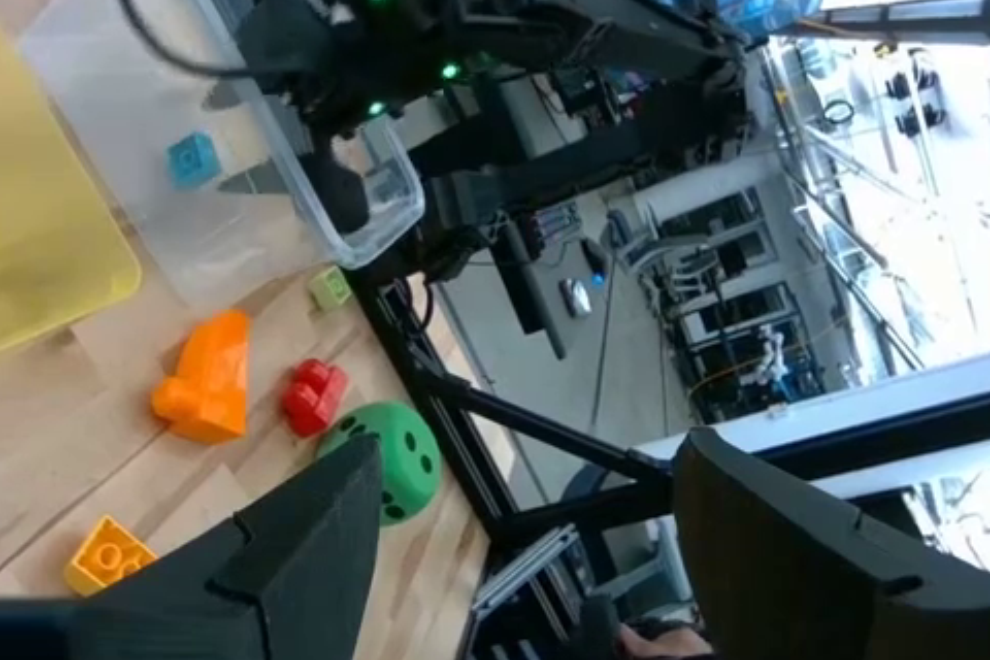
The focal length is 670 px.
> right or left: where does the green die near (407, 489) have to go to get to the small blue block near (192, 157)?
left
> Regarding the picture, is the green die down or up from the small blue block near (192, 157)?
down
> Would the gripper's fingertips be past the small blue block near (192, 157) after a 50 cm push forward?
yes
